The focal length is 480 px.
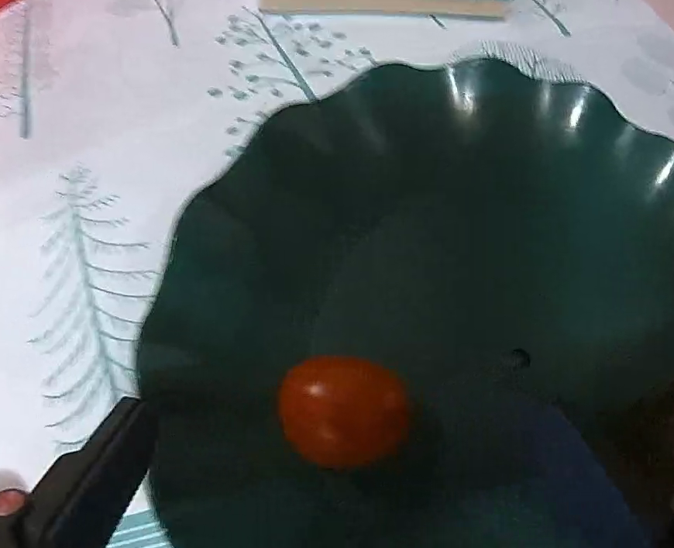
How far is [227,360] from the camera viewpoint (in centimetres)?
13.9

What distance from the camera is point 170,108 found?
19.7cm

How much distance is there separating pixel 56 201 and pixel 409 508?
181 mm

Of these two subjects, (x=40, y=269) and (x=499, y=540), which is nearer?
(x=499, y=540)

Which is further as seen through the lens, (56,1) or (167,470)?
(56,1)

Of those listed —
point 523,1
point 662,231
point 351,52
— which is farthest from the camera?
point 523,1

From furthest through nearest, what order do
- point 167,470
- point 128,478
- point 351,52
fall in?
point 351,52 → point 167,470 → point 128,478

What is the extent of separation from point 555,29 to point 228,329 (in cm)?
23.9

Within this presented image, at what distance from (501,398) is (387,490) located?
4.7 centimetres

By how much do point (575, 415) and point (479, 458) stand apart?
5.2 centimetres

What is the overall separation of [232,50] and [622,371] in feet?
0.725

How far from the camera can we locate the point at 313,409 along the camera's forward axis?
12.2cm

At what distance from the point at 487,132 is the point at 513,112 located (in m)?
0.015

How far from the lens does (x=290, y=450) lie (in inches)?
5.34

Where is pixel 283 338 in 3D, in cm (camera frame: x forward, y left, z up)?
(14.9, 1.7, -2.0)

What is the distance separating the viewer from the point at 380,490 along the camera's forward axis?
0.135 metres

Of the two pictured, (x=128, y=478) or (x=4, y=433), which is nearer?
(x=128, y=478)

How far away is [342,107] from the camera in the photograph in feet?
0.545

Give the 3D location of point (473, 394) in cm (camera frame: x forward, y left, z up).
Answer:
(14.7, -4.4, -3.9)

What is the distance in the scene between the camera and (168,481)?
0.379 feet

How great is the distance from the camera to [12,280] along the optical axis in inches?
6.45

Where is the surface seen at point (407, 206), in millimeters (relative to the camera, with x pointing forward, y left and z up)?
(172, -26, 25)

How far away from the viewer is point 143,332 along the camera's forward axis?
0.130 m
